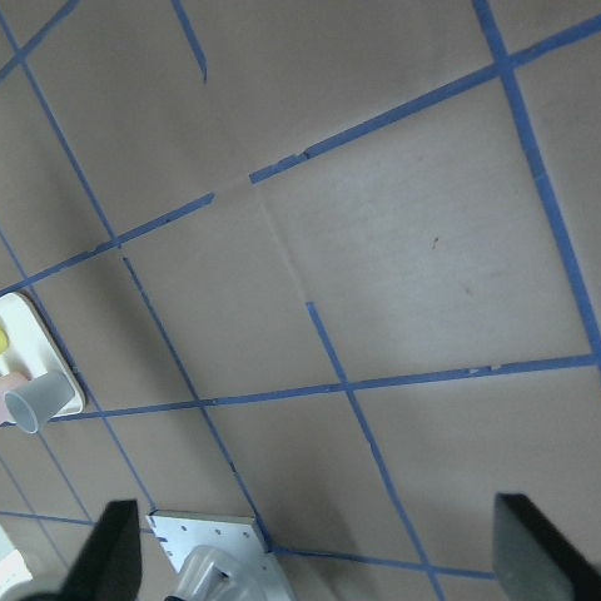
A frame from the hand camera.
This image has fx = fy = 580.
[INFO] the cup at x=33, y=403 long side (cm): 10.3
[INFO] the cup at x=33, y=403 - width (cm): 6.2
